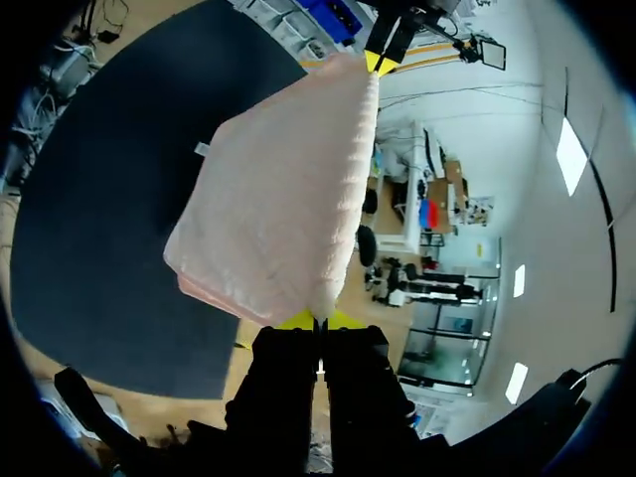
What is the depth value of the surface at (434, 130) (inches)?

76.4 inches.

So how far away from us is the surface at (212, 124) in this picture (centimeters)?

41.8 centimeters.

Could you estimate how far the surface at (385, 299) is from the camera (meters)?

2.545 meters.

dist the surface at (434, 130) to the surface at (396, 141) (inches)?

19.8 inches.

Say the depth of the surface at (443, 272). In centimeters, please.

385.6 centimeters.

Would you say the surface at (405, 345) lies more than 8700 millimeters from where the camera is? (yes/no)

No.

